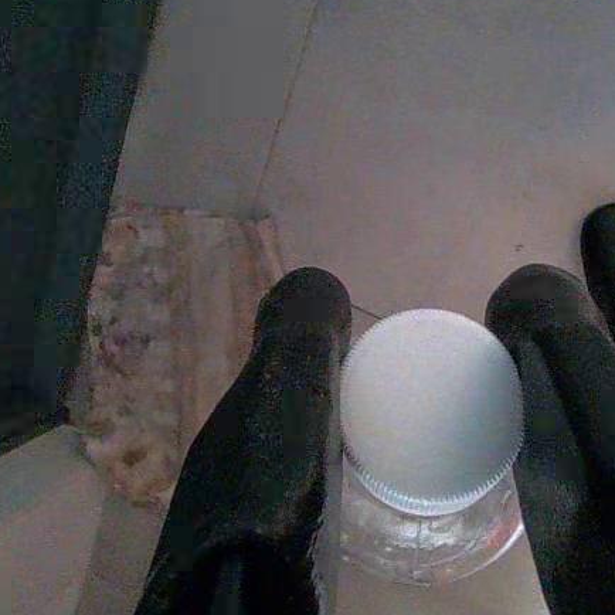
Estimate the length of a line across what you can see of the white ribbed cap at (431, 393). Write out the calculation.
Actual size ≈ 2.7 cm
Edges: (431, 311), (431, 515)
Size in the image = 515 - 311 = 204 px
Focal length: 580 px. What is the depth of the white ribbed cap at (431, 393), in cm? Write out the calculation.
Distance from the camera = focal length * actual size / size in the image = 580 * 2.7 / 204 = 7.7 cm
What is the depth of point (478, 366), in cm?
8.1
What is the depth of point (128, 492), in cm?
64.7
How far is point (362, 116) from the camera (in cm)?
61.2
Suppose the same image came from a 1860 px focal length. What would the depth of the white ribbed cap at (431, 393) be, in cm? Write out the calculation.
Distance from the camera = focal length * actual size / size in the image = 1860 * 2.7 / 204 = 24.6 cm
